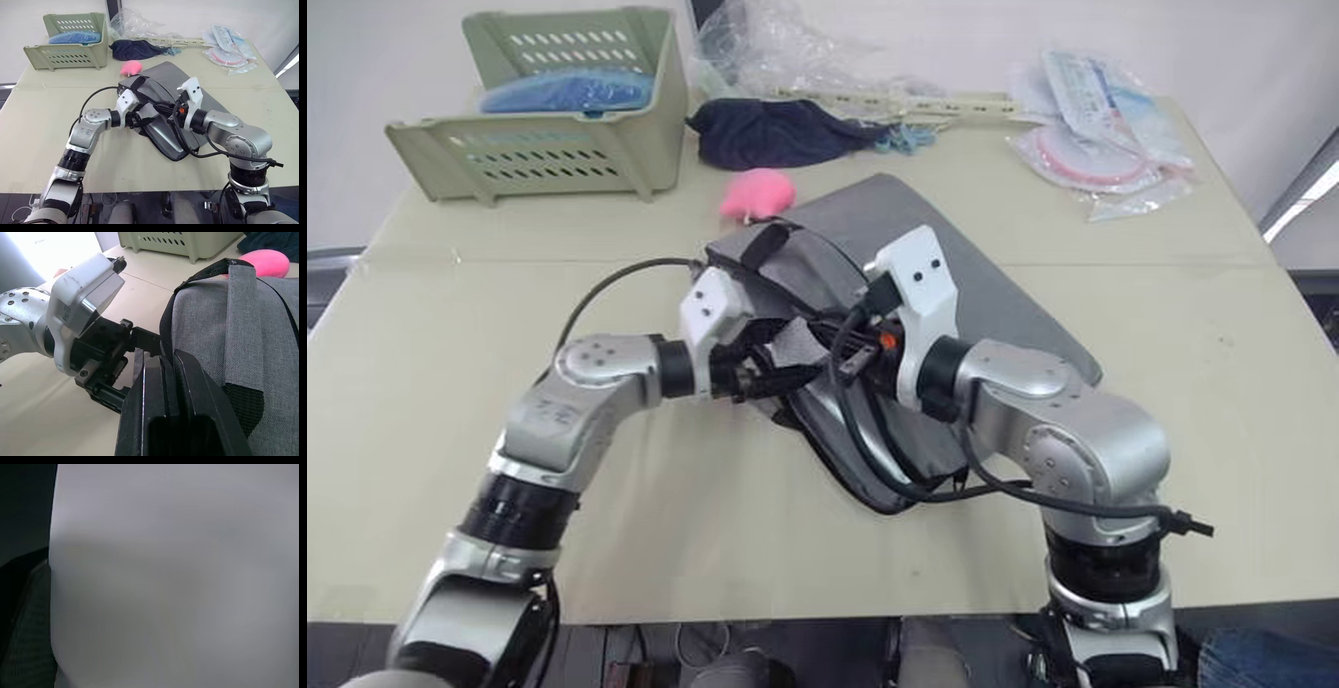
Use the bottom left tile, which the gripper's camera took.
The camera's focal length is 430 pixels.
Input: Depth to the mouse at (x=183, y=521), please. Report lengths in mm.
Output: 82 millimetres
Input: From where this photo was taken, how far away is the spot at (x=90, y=553)? Report lengths in mm.
Output: 82 millimetres
Input: How much distance separates the camera from the spot at (x=65, y=644)? Report lengths in mm.
Output: 85 millimetres
Input: Depth of the spot at (x=250, y=602) from the viewer? Report lengths in mm.
Output: 81 millimetres
Input: Is distance camera to the spot at (x=118, y=669) smaller than 210 millimetres? Yes or no?
Output: Yes
